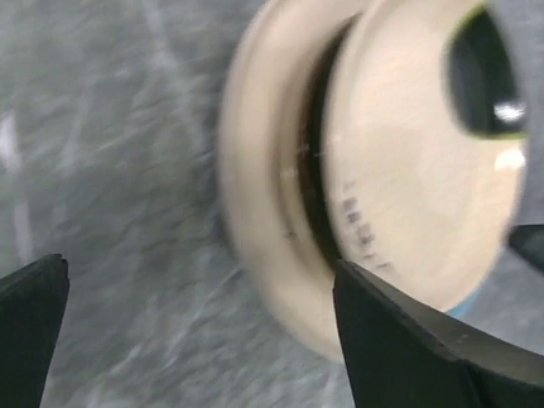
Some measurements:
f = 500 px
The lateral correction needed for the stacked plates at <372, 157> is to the right.
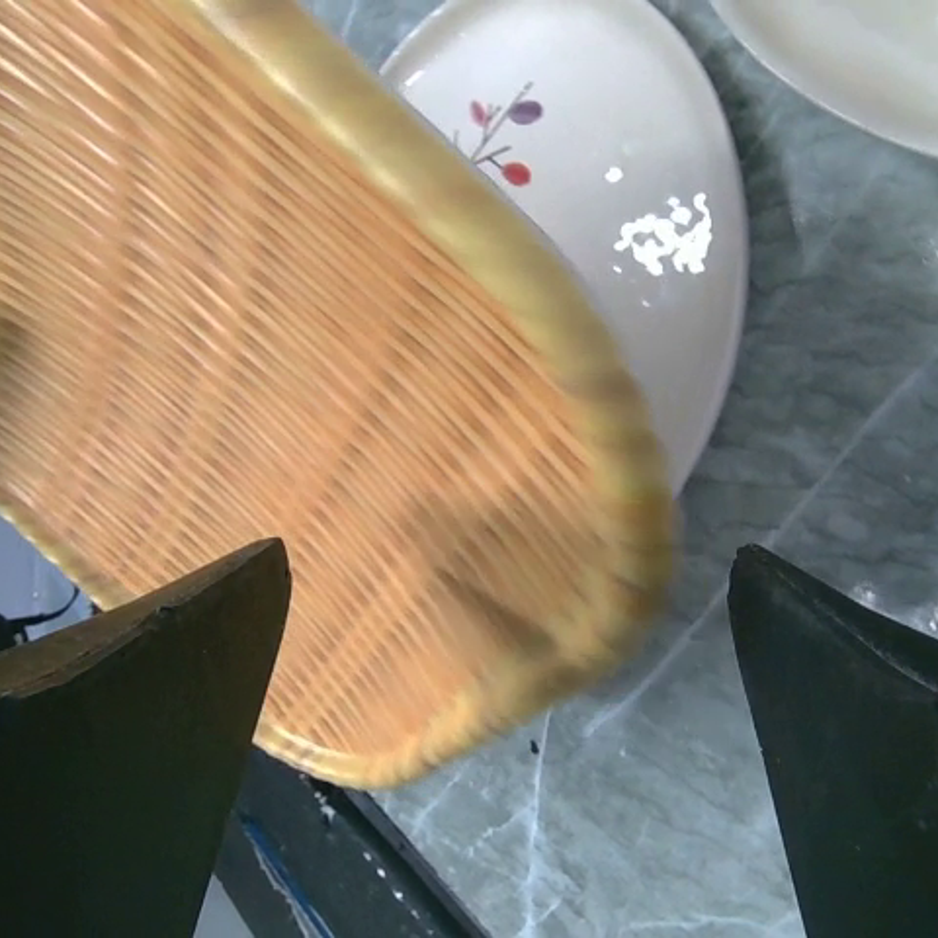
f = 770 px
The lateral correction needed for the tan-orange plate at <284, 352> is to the left.
